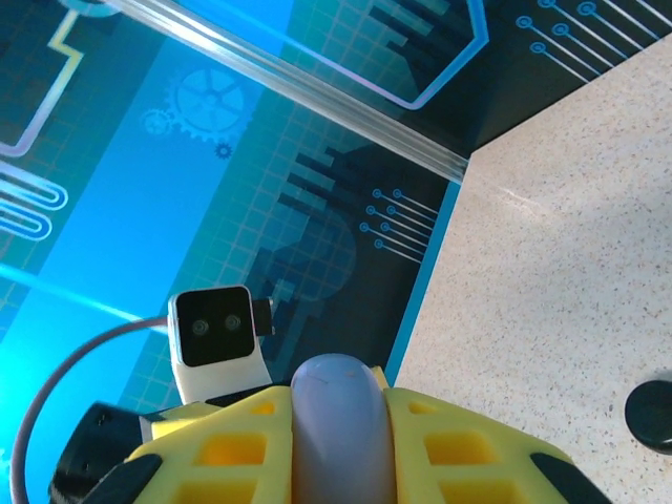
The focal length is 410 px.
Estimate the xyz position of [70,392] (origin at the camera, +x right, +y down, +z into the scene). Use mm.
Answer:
(-415, 212, 634)

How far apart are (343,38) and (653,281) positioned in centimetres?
54.1

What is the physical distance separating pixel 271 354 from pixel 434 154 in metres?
0.501

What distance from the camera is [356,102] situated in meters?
0.788

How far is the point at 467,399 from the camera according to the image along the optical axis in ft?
1.644

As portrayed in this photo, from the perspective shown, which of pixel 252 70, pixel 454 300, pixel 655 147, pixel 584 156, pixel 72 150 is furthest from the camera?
pixel 252 70

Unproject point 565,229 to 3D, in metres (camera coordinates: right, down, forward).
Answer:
(0.261, -0.031, 0.467)

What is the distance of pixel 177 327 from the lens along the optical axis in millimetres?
214

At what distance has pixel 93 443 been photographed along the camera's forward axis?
0.247m

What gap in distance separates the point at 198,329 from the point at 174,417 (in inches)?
2.13

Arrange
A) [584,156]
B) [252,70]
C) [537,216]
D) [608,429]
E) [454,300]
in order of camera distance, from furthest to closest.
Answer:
[252,70] → [454,300] → [537,216] → [584,156] → [608,429]

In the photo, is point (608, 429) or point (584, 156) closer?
point (608, 429)

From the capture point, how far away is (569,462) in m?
0.061

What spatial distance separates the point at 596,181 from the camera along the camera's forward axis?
0.451 meters

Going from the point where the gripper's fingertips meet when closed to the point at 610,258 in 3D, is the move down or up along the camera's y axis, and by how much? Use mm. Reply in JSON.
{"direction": "up", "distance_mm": 32}

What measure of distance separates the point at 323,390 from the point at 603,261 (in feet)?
1.356

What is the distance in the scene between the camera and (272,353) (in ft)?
2.390

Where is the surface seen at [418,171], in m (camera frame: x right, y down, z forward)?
(0.166, -0.174, 0.845)

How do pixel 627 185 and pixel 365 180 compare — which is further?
pixel 365 180

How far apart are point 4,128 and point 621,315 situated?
87.2 centimetres

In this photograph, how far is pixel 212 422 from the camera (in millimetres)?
73

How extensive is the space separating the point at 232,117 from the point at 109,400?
1.723ft

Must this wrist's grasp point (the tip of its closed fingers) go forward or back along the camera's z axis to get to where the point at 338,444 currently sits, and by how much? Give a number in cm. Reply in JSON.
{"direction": "back", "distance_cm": 2.1}

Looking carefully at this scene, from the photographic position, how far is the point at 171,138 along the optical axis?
722 millimetres

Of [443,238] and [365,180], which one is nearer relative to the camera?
[443,238]

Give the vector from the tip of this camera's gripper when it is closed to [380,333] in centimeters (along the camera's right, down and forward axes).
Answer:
(8.1, 11.3, 69.3)

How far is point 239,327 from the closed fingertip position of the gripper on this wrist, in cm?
14.7
